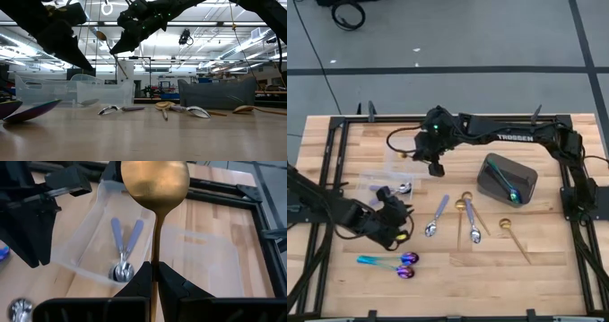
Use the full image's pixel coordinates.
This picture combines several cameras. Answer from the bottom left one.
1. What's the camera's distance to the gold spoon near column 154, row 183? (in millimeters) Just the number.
87
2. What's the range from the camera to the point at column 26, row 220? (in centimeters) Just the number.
16.9
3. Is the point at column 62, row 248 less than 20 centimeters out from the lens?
no
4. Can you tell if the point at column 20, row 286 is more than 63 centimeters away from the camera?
no
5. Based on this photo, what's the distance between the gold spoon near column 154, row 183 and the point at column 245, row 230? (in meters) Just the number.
0.378
